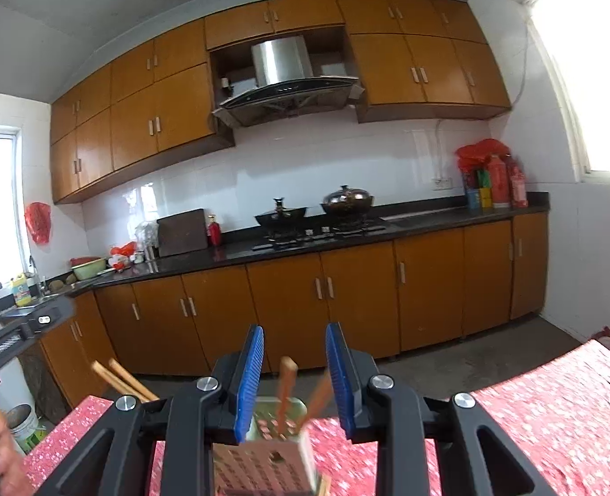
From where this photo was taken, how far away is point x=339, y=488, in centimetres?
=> 25.4
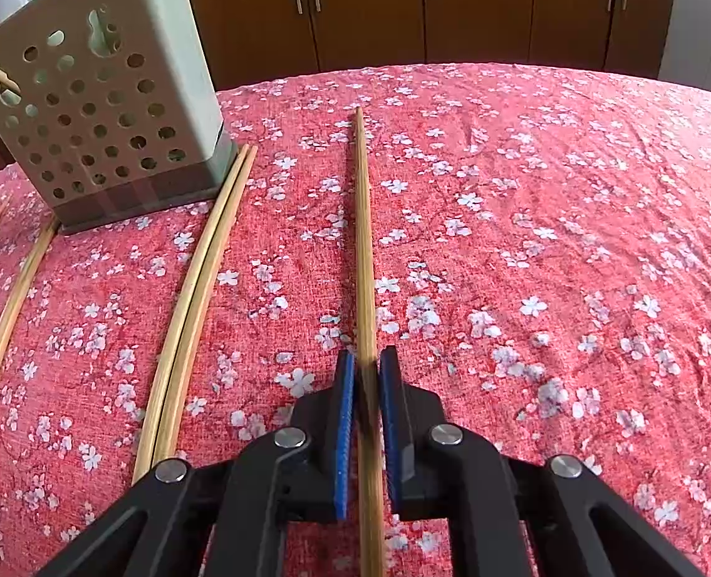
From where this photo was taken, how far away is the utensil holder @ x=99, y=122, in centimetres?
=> 15.4
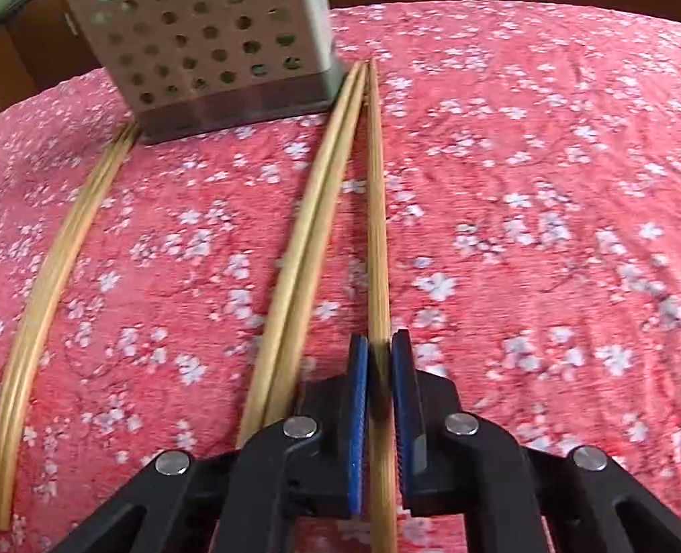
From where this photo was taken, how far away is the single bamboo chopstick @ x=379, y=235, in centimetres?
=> 15.6
